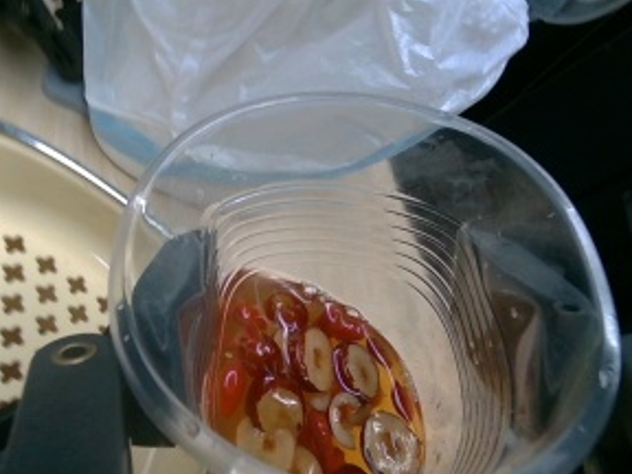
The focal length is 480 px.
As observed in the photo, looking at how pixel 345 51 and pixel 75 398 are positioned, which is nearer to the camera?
pixel 75 398

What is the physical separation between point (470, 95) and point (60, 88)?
0.278m

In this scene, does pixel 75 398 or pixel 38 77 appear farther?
pixel 38 77

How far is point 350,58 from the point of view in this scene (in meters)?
0.241

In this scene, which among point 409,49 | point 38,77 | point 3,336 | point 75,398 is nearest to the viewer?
point 75,398

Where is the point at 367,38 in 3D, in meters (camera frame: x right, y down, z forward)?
(0.025, -0.098, 0.235)

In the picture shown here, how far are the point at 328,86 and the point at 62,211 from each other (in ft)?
0.477

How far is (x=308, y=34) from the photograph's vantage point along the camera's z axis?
0.787 ft

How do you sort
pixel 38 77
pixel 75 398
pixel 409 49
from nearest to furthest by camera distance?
1. pixel 75 398
2. pixel 409 49
3. pixel 38 77

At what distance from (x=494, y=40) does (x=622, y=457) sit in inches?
9.54

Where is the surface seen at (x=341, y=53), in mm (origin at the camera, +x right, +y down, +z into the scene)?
(13, -93, 242)

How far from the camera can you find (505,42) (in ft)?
0.881

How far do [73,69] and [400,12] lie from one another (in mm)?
224

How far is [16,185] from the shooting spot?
160 millimetres

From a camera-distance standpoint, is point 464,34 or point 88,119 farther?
point 88,119

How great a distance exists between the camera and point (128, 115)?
0.951 ft

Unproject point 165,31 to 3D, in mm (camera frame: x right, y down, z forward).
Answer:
(-81, -111, 252)

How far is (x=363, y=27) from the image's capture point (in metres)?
0.233

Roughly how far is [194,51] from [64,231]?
130 millimetres

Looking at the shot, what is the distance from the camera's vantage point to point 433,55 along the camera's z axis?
241 mm

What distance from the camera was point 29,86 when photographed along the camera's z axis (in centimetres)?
32.2

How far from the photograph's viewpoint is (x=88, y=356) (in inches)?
2.72

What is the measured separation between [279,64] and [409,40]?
0.220 ft
